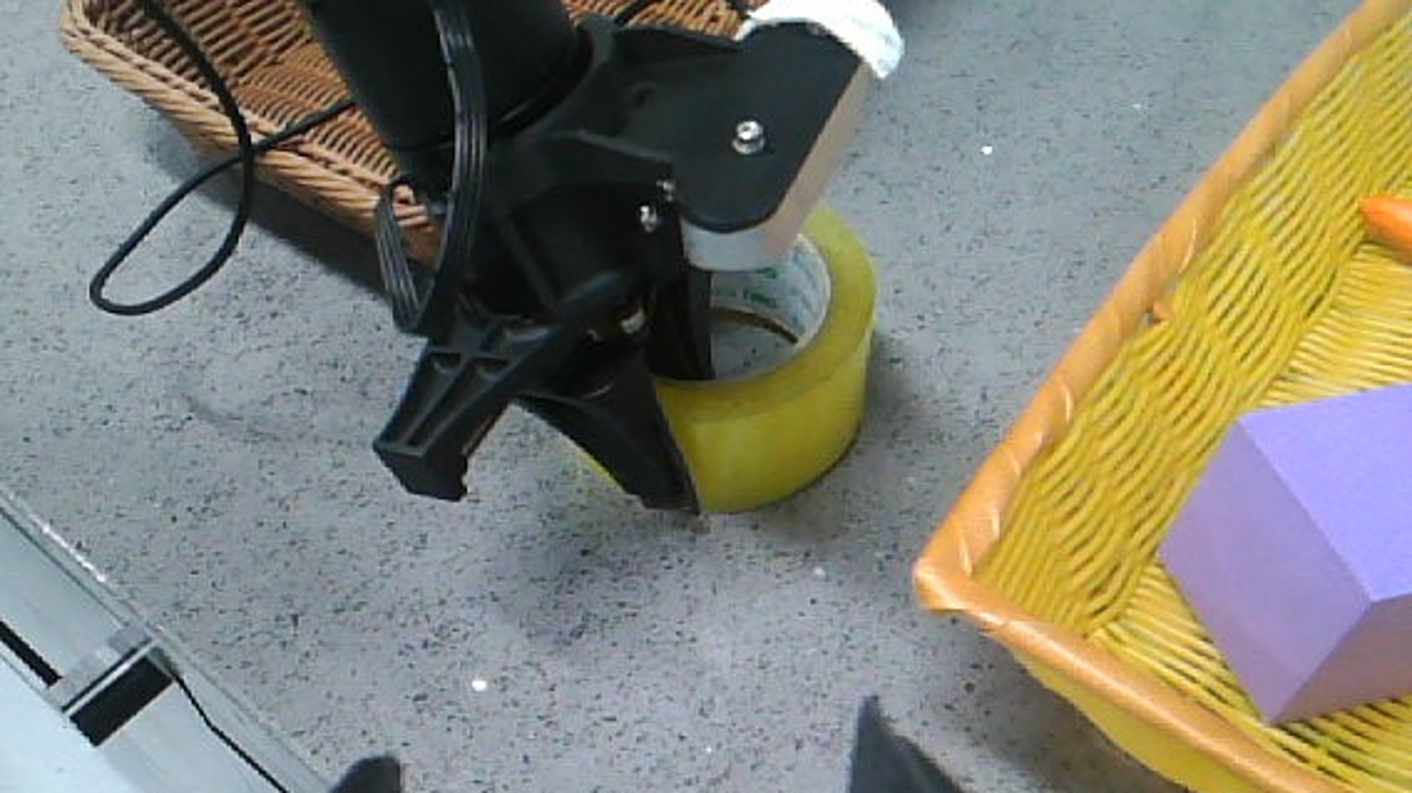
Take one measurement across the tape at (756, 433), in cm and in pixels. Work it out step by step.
Physical size ≈ 7.9 cm
Edges: (676, 438), (874, 305)
Apparent size = √((874 - 676)² + (438 - 305)²) = 239 px
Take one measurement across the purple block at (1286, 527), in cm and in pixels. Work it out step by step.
Physical size ≈ 8.1 cm
Edges: (1286, 408), (1286, 719)
Apparent size = 719 - 408 = 311 px
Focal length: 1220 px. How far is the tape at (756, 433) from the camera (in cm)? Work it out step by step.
Distance from the camera = focal length · physical size / apparent size = 1220 · 7.9 / 239 = 40.3 cm
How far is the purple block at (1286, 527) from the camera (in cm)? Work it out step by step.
Distance from the camera = focal length · physical size / apparent size = 1220 · 8.1 / 311 = 31.8 cm
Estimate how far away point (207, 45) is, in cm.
55.2
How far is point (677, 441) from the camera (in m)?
0.375
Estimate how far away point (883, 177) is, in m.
0.513
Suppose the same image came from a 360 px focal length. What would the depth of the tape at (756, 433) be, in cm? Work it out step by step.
Distance from the camera = focal length · physical size / apparent size = 360 · 7.9 / 239 = 11.9 cm
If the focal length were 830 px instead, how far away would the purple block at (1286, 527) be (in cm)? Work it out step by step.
Distance from the camera = focal length · physical size / apparent size = 830 · 8.1 / 311 = 21.6 cm
